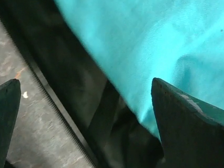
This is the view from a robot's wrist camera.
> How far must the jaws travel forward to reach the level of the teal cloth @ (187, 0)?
Approximately 6 cm.
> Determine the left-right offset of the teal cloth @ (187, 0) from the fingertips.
Something like 8 cm to the right.
